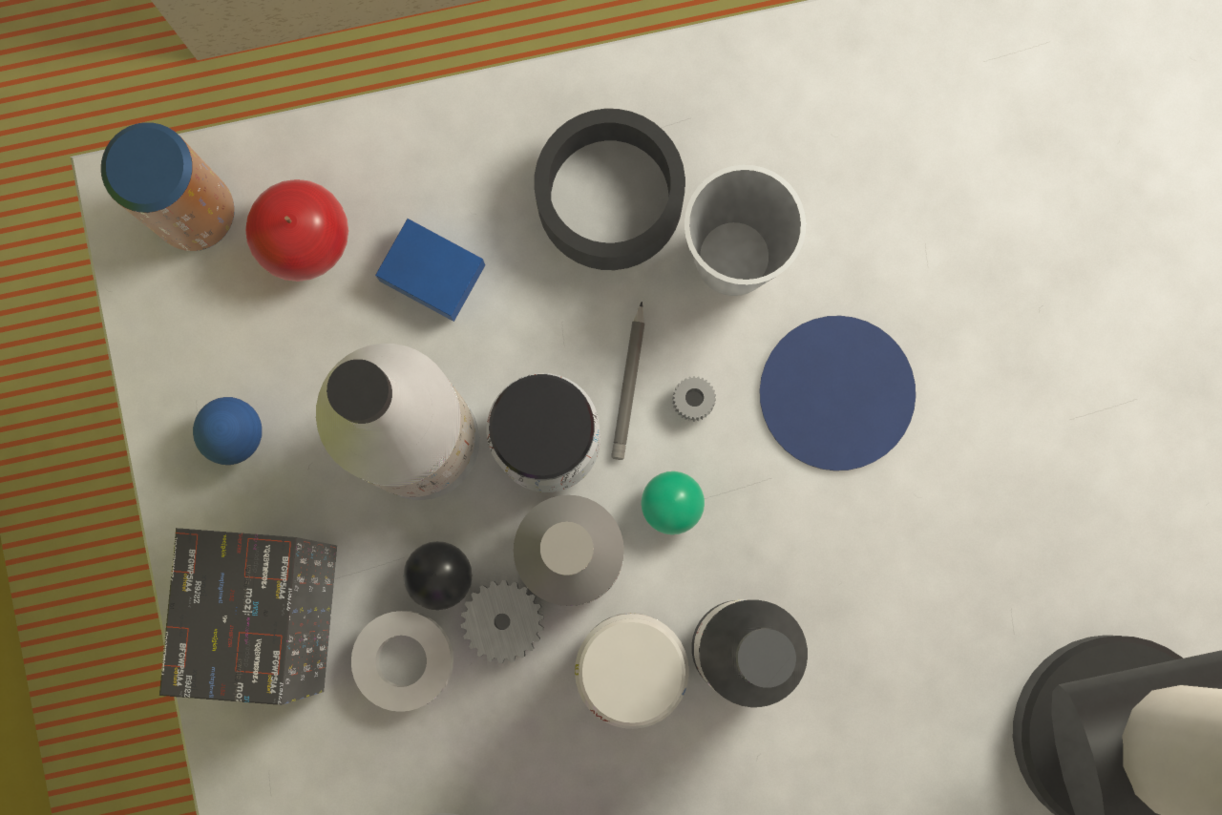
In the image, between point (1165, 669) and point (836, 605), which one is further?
point (836, 605)

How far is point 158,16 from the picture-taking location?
6.420ft

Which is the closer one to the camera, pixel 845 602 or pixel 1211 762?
pixel 1211 762

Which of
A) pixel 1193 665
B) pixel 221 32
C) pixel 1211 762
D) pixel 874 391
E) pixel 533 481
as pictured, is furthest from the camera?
pixel 221 32

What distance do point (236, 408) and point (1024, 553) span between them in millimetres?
503

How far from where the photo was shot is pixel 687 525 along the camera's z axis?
1.210 metres

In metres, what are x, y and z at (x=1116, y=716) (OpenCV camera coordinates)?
(0.276, 0.168, 1.066)

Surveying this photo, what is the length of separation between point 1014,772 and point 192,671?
51.2cm

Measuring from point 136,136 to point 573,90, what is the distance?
29.0 centimetres

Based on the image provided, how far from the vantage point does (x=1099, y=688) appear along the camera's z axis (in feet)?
3.557

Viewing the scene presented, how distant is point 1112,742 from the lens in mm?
1058

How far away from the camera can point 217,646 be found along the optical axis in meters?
1.075

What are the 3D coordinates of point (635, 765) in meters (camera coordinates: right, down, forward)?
(0.015, 0.225, 1.226)

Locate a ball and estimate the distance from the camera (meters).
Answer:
(437,575), 1.195 meters

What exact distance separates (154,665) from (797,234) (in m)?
0.987

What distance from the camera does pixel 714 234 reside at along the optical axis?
1255 millimetres

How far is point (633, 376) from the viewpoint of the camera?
1242 millimetres

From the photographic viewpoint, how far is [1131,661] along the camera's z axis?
1.196 meters

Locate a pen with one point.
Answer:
[628, 386]
